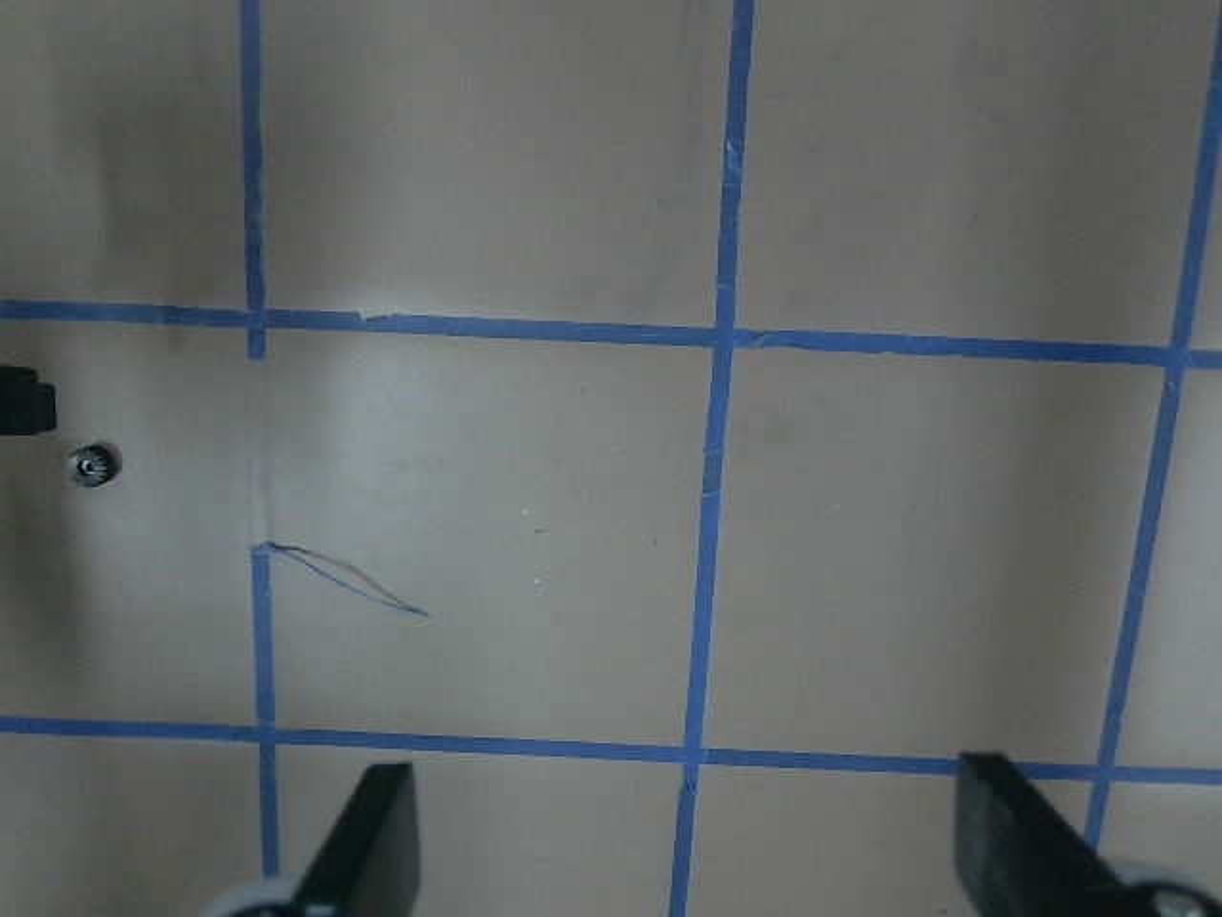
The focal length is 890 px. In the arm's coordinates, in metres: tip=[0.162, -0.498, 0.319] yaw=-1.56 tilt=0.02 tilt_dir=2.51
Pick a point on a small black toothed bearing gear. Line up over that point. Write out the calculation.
Small black toothed bearing gear: at (90, 467)
Going straight down, the gripper lands at: (646, 488)
Gap right in the picture ~ -0.301 m
Gap up in the picture ~ 0.020 m
Picture right, in the arm's axes = (cos(yaw), sin(yaw)) = (cos(-1.56), sin(-1.56)) = (0.011, -1.000)
Picture up, in the arm's axes = (-sin(yaw), cos(yaw)) = (1.000, 0.011)
Move = gap right * picture right + gap up * picture up = -0.301 * (0.011, -1.000) + 0.020 * (1.000, 0.011) = (0.017, 0.301) m
Goal = tip + move = (0.162, -0.498) + (0.017, 0.301) = (0.179, -0.197) m
Distance to move = sqrt(0.017**2 + 0.301**2) = 0.301 m
Lined up to begin with (within 0.02 m)? 0.301 >= 0.02, so no
